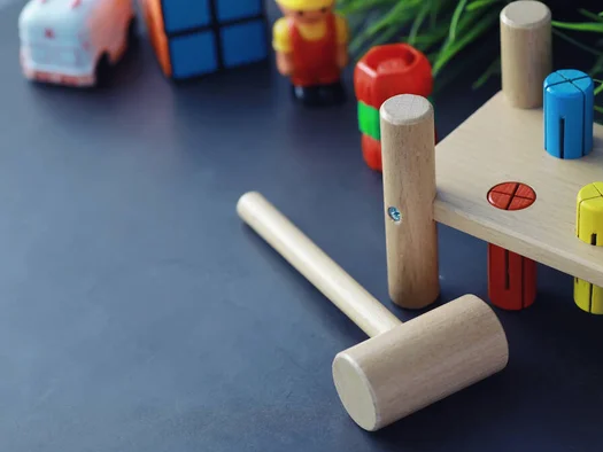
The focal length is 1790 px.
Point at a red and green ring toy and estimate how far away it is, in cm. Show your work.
Location: (385, 86)
Edges: (364, 160), (406, 44)
Apparent size = √((406 - 364)² + (160 - 44)²) = 123 px
Actual size ≈ 6.8 cm
Depth = focal length × actual size / apparent size = 1790 × 6.8 / 123 = 99.0 cm
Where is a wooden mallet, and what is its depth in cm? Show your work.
Location: (391, 343)
Edges: (237, 210), (464, 387)
Apparent size = √((464 - 237)² + (387 - 210)²) = 288 px
Actual size ≈ 13.8 cm
Depth = focal length × actual size / apparent size = 1790 × 13.8 / 288 = 85.8 cm
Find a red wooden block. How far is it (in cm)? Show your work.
Location: (510, 279)
Edges: (496, 246), (522, 309)
Apparent size = √((522 - 496)² + (309 - 246)²) = 68 px
Actual size ≈ 3.5 cm
Depth = focal length × actual size / apparent size = 1790 × 3.5 / 68 = 92.1 cm
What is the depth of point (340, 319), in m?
0.935
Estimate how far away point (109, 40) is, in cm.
115.2
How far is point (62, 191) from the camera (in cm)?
105.5
